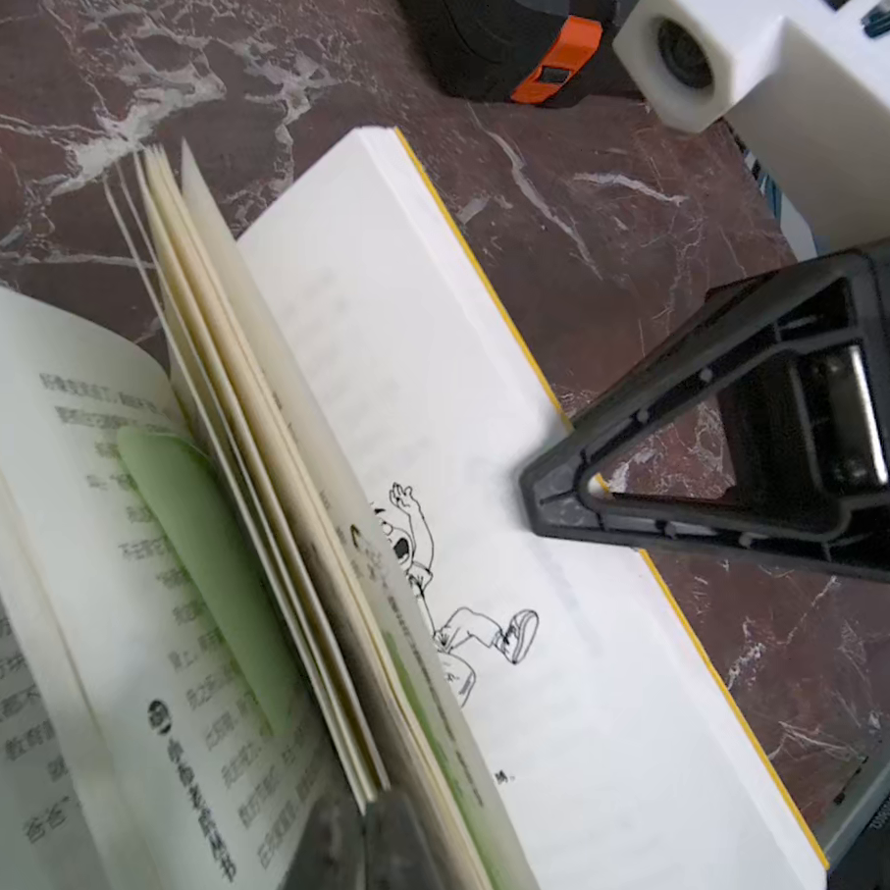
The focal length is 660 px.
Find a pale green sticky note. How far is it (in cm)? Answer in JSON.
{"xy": [173, 474], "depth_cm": 15.9}
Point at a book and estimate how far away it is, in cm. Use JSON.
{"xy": [192, 597], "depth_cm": 14.9}
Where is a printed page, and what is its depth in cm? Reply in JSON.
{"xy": [676, 862], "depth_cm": 16.6}
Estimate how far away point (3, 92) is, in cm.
27.0
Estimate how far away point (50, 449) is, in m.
0.129
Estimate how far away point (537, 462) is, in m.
0.158
